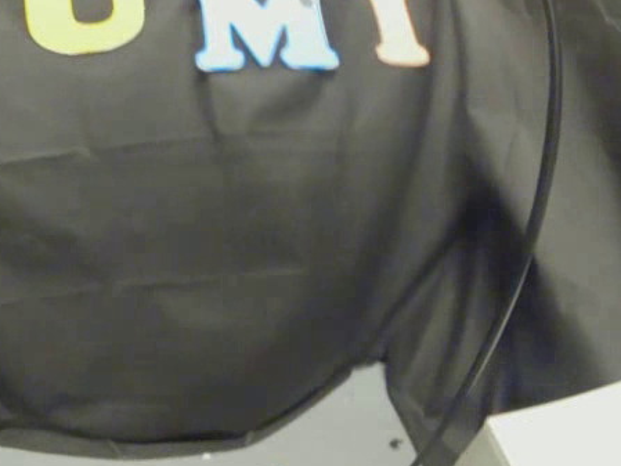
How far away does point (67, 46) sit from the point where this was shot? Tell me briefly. Roughly 83.3 cm from the viewpoint.
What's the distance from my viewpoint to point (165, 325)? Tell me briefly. Estimated at 100.3 cm.
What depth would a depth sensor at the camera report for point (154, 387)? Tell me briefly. About 100.7 cm from the camera.
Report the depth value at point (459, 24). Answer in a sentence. That's 114.8 cm.
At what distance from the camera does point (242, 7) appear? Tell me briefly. 96.0 cm or so.
